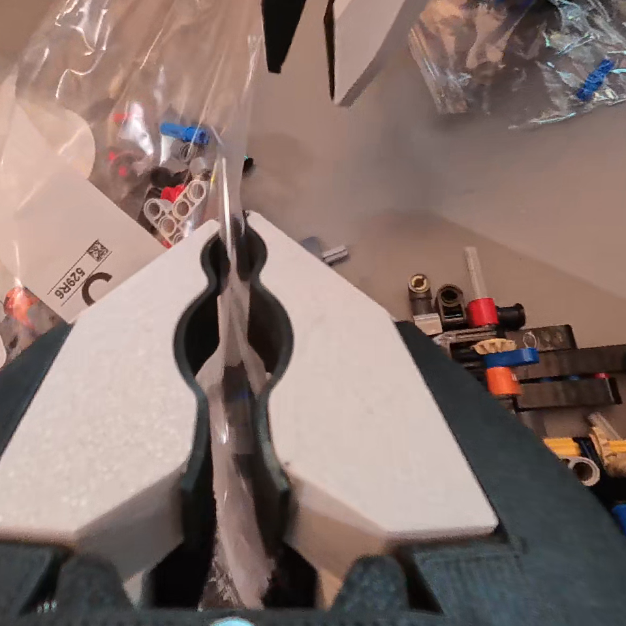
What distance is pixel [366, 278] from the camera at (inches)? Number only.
8.3
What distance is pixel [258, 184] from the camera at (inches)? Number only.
8.8
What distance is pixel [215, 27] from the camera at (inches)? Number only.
8.3
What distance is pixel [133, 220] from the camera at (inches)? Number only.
6.9
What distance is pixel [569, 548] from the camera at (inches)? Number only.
2.7
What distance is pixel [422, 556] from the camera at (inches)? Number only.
2.6
